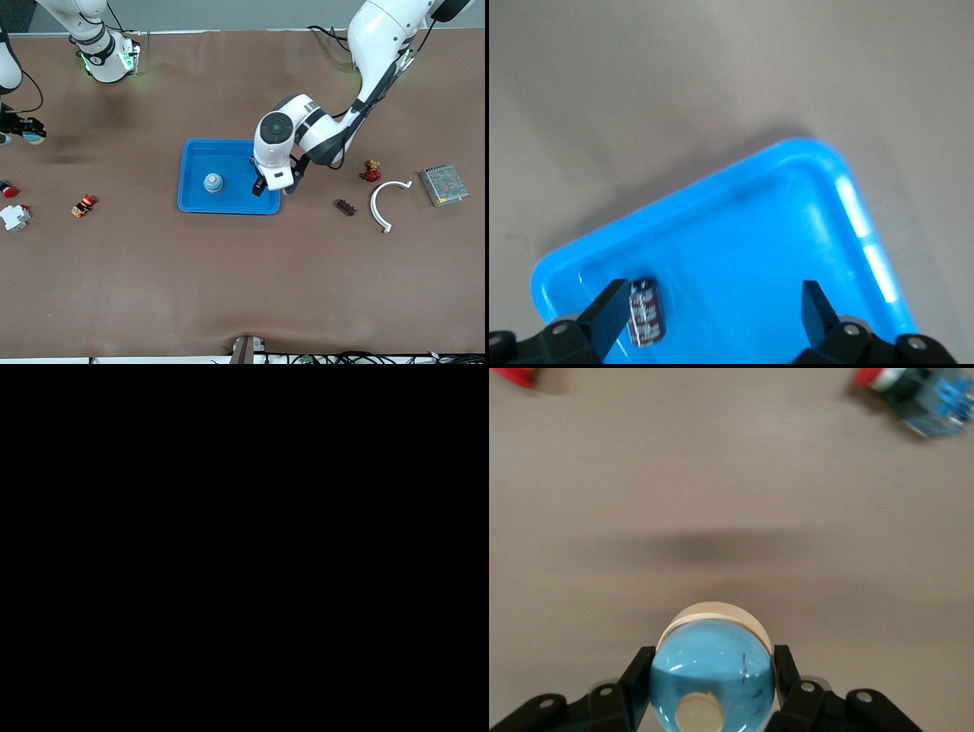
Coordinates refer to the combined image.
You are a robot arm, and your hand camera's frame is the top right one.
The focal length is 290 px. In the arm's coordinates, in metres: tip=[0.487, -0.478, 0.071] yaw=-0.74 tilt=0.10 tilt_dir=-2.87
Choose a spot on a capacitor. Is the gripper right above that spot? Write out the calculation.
Capacitor: pixel (646, 312)
Spot straight below the gripper: (726, 244)
Offset right in the image ≈ -0.065 m
Offset up in the image ≈ -0.049 m
Image right, in the arm's axes = (cos(yaw), sin(yaw)) = (cos(-0.74), sin(-0.74)) = (0.738, -0.674)
Image up, in the arm's axes = (-sin(yaw), cos(yaw)) = (0.674, 0.738)
Move = offset right · image right + offset up · image up = -0.065 · (0.738, -0.674) + (-0.049) · (0.674, 0.738) = (-0.081, 0.008) m
New position = tip + move = (0.487, -0.478) + (-0.081, 0.008) = (0.406, -0.470) m
Distance to move = √((-0.081)² + 0.008²) = 0.081 m
Lined up (within 0.02 m)? 0.081 ≥ 0.02, so no
